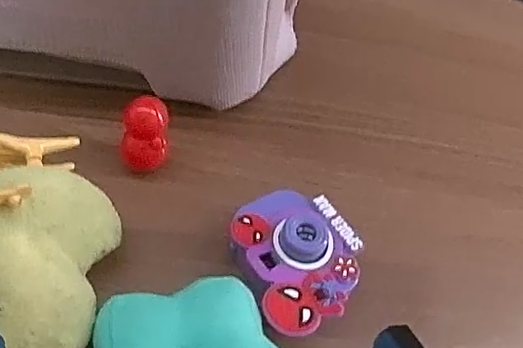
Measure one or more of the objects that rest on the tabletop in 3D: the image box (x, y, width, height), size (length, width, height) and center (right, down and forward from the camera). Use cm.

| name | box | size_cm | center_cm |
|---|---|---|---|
| purple toy camera | [229, 190, 134, 146] | [5.8, 5.0, 2.6] | [1.6, 3.5, 20.2] |
| red plastic toy | [120, 95, 49, 78] | [2.0, 1.9, 3.3] | [-5.3, -1.5, 22.6] |

